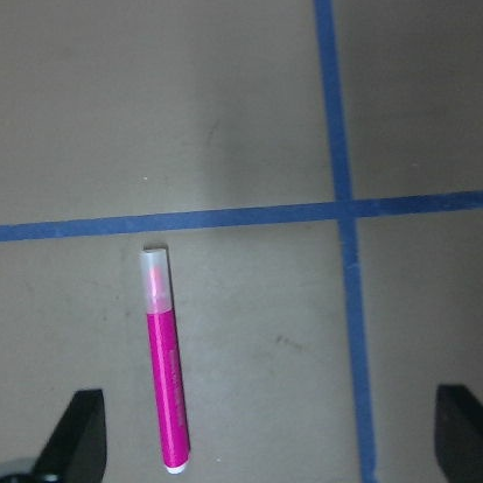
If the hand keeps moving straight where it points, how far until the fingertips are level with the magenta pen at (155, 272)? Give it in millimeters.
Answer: Approximately 156 millimeters.
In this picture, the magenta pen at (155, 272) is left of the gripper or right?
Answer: Confirmed: left.
